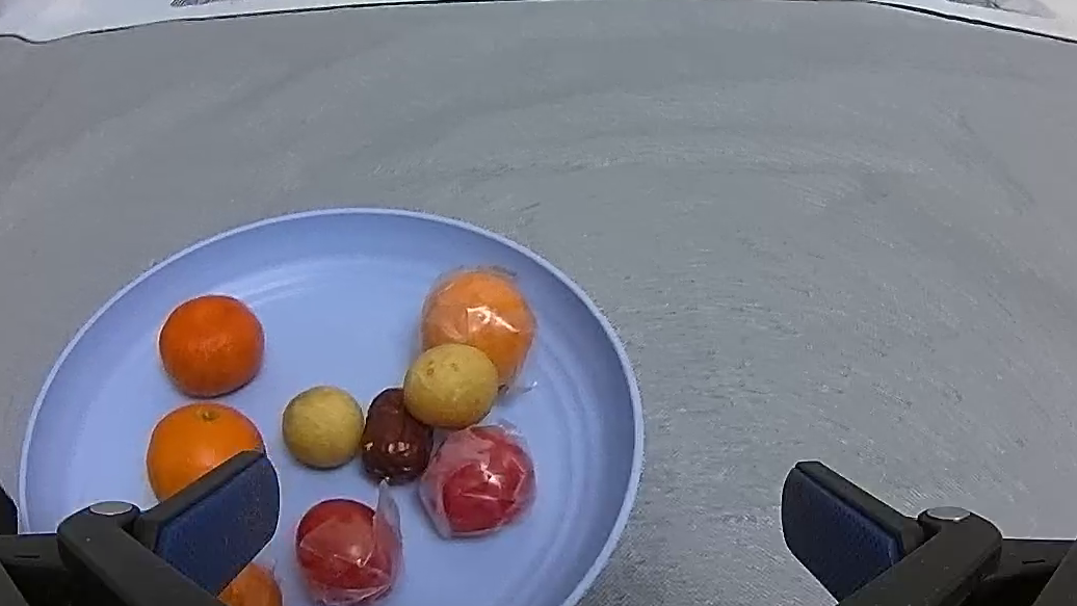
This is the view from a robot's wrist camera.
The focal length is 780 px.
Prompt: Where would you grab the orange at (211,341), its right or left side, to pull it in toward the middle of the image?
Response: Right.

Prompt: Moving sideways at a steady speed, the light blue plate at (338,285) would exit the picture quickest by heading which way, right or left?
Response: Left.

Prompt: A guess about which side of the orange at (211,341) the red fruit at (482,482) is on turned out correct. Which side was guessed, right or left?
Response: Right.

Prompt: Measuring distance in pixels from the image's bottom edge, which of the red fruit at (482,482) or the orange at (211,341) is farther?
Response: The orange.

